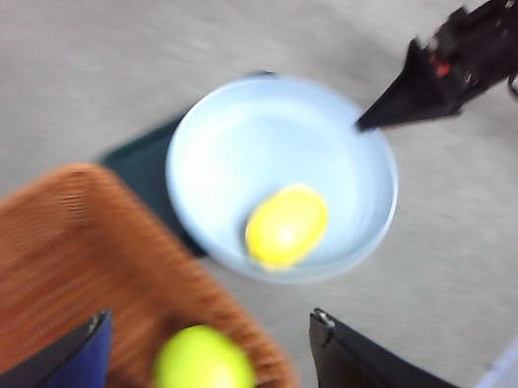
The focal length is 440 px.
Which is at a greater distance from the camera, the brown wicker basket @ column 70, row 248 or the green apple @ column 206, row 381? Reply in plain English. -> As for the brown wicker basket @ column 70, row 248 and the green apple @ column 206, row 381, the farther away is the brown wicker basket.
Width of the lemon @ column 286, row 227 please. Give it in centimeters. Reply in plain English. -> The estimated width of the lemon @ column 286, row 227 is 9 cm.
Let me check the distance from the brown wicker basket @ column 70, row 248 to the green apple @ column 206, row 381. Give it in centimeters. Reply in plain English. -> The distance of the brown wicker basket @ column 70, row 248 from the green apple @ column 206, row 381 is about 21 cm.
